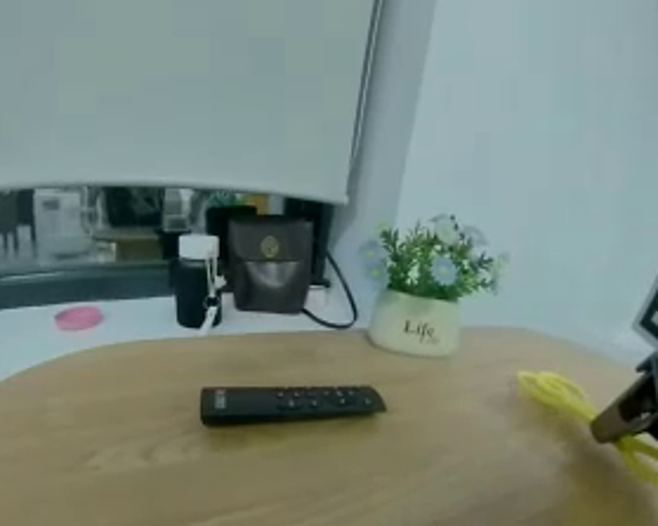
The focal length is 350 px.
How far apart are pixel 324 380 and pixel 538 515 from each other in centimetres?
22.9

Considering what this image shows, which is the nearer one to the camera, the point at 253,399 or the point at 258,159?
the point at 253,399

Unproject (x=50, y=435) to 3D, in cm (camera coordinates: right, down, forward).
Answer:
(-21.1, 11.0, 20.9)

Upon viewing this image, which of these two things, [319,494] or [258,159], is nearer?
[319,494]

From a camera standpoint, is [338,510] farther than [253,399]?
No

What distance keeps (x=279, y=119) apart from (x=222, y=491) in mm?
635

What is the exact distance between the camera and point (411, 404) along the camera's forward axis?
311mm

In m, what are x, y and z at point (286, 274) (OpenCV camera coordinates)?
(-0.087, 0.023, 0.747)

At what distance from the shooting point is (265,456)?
22.0cm

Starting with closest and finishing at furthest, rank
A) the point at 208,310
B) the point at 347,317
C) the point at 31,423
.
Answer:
the point at 31,423, the point at 208,310, the point at 347,317

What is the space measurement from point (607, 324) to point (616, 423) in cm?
120.6

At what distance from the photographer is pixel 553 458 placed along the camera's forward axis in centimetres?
23.9

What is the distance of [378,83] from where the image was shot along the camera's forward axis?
0.724 m

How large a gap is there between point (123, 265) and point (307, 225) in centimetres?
47.4

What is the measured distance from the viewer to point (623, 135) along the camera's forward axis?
3.138 feet

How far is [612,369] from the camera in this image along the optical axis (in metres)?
0.508

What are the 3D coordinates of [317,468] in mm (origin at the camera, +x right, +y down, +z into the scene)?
(-10, 136, 212)

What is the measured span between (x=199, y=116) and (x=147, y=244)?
0.443 metres

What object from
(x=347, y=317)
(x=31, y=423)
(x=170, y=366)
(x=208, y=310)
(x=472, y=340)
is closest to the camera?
(x=31, y=423)

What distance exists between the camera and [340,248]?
0.812 m

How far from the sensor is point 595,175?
921mm

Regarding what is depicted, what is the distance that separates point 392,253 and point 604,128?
3.125 feet

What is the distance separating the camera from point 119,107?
1.891 feet
